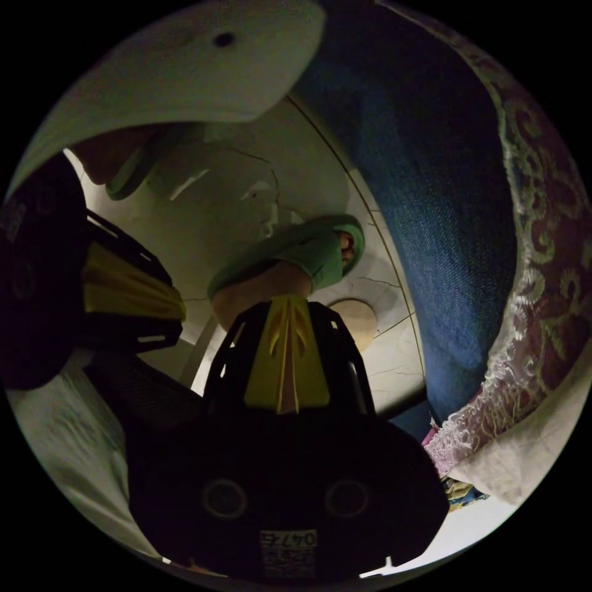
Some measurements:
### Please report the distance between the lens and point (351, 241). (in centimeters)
28.5 cm.

